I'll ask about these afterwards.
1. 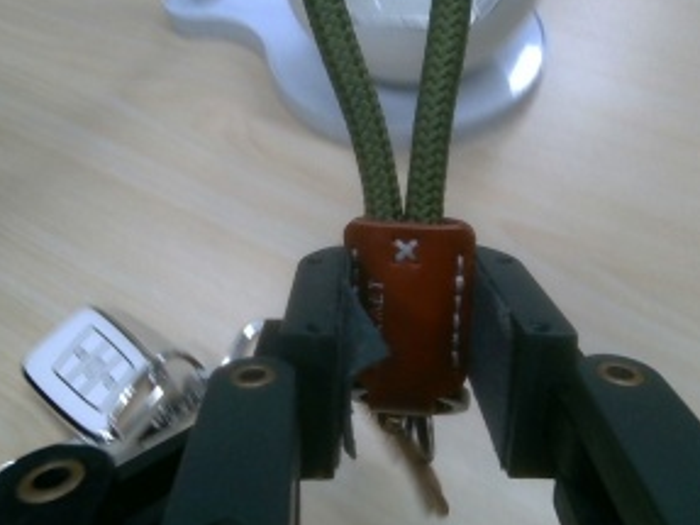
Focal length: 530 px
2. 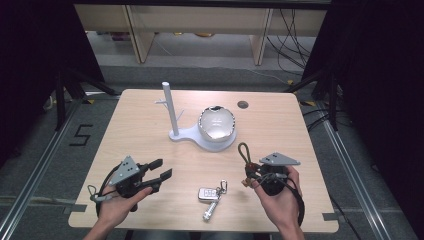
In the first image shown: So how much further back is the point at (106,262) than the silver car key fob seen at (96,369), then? approx. 5.4 cm
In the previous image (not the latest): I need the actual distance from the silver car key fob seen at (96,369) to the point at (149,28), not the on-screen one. approx. 25.9 cm
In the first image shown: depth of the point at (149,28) approx. 36.4 cm
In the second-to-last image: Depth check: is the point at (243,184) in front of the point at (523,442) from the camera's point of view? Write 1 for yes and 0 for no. 0
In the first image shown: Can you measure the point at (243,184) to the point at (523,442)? approx. 23.3 cm
